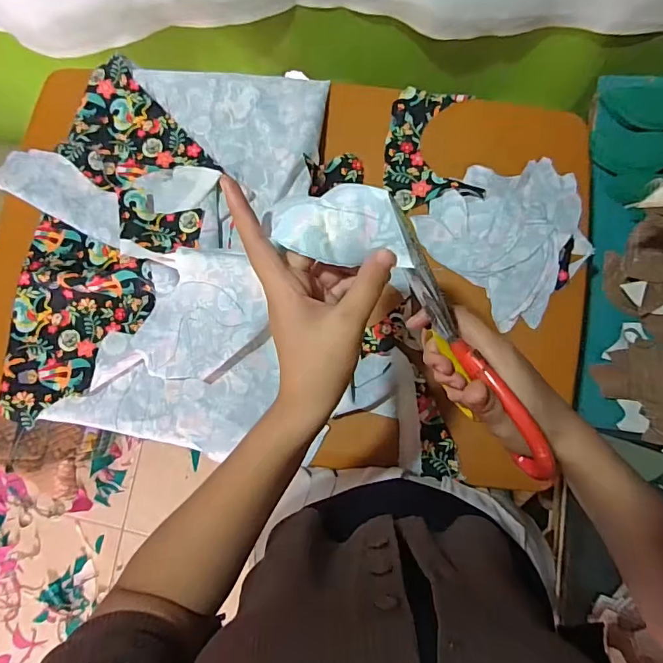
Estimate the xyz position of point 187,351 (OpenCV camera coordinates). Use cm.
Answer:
(-17.3, 2.4, 56.6)

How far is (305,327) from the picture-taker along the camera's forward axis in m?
0.279

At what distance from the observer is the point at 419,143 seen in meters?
0.605

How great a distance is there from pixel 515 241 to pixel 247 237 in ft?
1.296

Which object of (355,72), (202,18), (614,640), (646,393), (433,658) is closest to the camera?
(433,658)

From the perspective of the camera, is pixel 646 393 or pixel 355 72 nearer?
pixel 646 393

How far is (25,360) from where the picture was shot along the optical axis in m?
0.583

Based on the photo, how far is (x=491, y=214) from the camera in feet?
1.861

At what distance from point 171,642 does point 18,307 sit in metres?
0.478

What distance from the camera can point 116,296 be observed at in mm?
591

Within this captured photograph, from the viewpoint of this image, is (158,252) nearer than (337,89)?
Yes

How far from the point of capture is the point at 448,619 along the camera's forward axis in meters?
0.243

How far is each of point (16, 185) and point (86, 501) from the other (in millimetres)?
935

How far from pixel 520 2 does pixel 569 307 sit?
42.4 cm

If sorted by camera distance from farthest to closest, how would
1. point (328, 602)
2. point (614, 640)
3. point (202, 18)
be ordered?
point (202, 18)
point (614, 640)
point (328, 602)

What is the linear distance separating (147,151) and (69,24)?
0.275m

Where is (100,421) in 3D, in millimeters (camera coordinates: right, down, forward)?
(-285, 110, 578)

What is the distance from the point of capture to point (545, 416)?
1.004 feet

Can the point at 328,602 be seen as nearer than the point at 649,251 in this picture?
Yes

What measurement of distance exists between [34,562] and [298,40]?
55.19 inches

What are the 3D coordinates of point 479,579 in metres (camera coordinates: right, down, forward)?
(0.089, 0.150, 0.288)

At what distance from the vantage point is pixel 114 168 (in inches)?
24.59

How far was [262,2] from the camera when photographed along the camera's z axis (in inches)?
28.42
